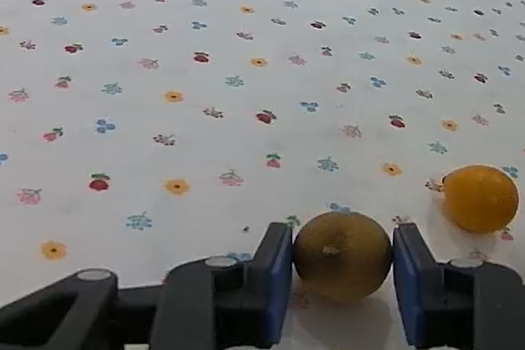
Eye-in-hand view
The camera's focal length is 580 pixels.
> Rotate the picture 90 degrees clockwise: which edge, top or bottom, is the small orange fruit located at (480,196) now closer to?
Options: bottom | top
bottom
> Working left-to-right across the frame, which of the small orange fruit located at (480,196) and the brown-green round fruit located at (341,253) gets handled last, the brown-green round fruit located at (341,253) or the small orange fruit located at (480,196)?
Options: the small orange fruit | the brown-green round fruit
the small orange fruit
